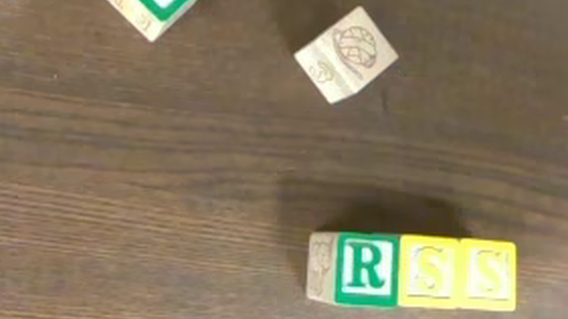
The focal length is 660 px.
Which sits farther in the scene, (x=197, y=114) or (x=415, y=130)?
(x=415, y=130)

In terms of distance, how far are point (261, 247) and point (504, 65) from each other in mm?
170

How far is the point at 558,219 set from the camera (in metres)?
0.361

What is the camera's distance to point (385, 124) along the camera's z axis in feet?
1.085

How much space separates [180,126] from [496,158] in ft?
0.554

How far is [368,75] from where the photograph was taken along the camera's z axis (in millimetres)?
295

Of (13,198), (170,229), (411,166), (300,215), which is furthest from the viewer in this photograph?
(411,166)

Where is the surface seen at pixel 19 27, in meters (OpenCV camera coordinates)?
(-0.114, -0.057, 0.276)

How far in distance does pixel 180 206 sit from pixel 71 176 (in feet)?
0.159

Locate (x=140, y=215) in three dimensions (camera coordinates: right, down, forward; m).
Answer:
(-0.062, 0.023, 0.286)

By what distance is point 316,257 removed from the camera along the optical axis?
0.299 metres

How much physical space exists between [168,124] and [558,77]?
224mm

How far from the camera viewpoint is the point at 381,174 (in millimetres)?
327

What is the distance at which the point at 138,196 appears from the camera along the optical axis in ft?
0.941

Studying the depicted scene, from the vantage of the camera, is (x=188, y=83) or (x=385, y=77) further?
(x=385, y=77)

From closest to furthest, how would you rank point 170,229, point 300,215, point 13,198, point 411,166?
1. point 13,198
2. point 170,229
3. point 300,215
4. point 411,166

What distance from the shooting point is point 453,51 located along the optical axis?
349mm

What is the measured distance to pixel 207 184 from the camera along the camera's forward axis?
0.297 meters

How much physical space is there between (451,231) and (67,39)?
20.7cm

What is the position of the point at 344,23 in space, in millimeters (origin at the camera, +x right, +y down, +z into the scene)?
(27, -62, 293)

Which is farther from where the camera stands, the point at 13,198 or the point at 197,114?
the point at 197,114

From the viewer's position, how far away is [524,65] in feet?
1.197

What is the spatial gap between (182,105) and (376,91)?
0.099m
